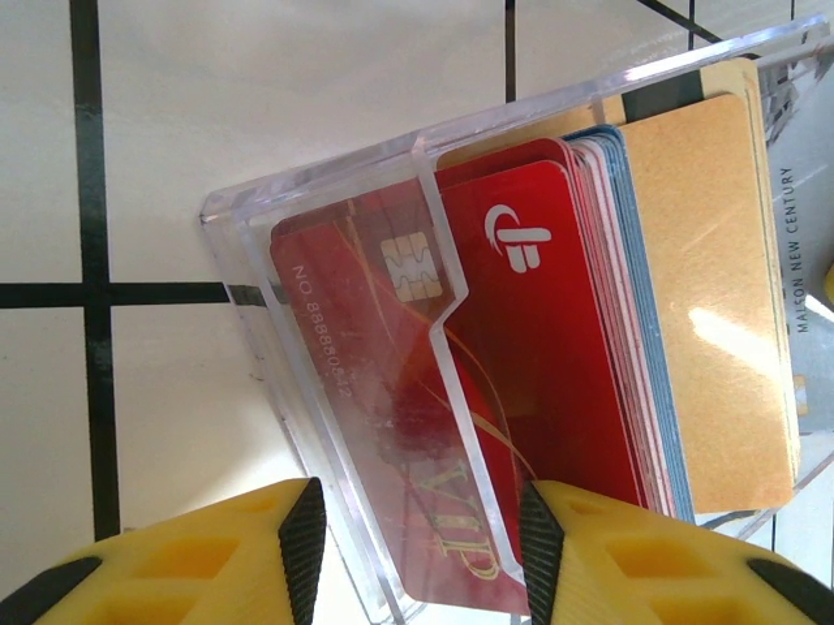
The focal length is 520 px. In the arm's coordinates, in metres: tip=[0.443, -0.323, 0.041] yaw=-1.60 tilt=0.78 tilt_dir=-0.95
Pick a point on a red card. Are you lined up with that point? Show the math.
Red card: at (547, 339)
Going straight down, the gripper lands at: (402, 493)
Error right in the image ≈ 0.004 m
Error up in the image ≈ 0.031 m
Image right, in the arm's axes = (cos(yaw), sin(yaw)) = (cos(-1.60), sin(-1.60)) = (-0.029, -1.000)
Image up, in the arm's axes = (-sin(yaw), cos(yaw)) = (1.000, -0.029)
Move = error right × image right + error up × image up = 0.004 × (-0.029, -1.000) + 0.031 × (1.000, -0.029) = (0.031, -0.005) m
New position = tip + move = (0.443, -0.323) + (0.031, -0.005) = (0.474, -0.328) m
Distance to move = √(0.031² + (-0.005)²) = 0.031 m
Lined up (within 0.02 m)? 0.031 ≥ 0.02, so no
